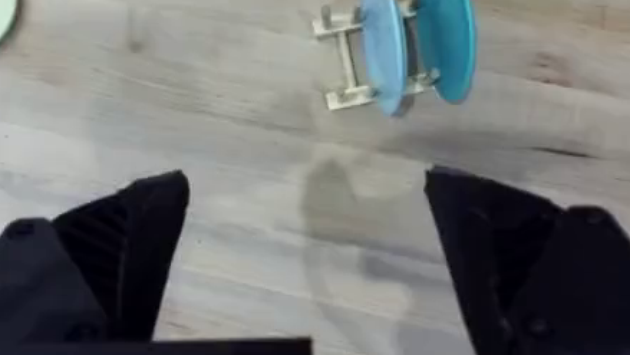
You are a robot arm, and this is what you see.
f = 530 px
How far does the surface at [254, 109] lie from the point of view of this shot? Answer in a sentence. The z-distance from the camera to the surface at [254, 109] is 48.9 cm.
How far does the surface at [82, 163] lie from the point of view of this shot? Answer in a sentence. The z-distance from the camera to the surface at [82, 163] is 50.3 cm.
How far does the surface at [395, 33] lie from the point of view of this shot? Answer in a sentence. The z-distance from the camera to the surface at [395, 33] is 36.2 cm.
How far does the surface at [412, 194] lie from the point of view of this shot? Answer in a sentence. The z-distance from the camera to the surface at [412, 194] is 48.2 cm.
